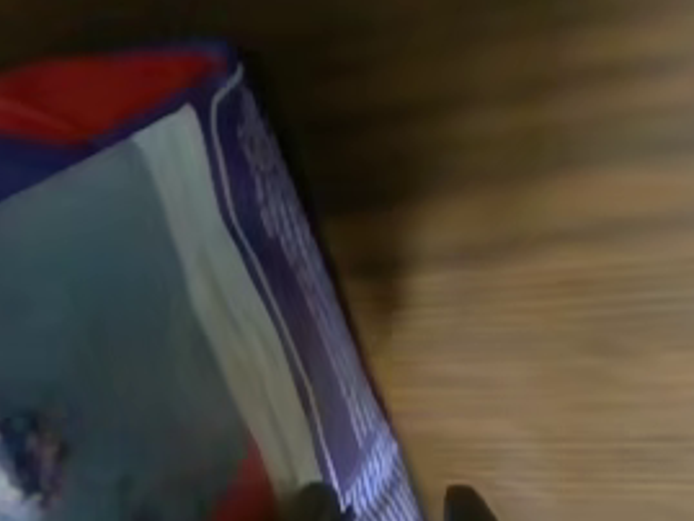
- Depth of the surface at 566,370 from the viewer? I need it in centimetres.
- Close to 11.0 cm.
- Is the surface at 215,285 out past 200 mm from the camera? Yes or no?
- No
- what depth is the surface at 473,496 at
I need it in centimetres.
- It's about 8.9 cm away.
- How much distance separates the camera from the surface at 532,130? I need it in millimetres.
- Close to 94 mm.
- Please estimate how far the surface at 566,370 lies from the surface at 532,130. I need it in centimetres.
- They're about 3.4 cm apart.
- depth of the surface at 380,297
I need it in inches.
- About 4.5 in from the camera.
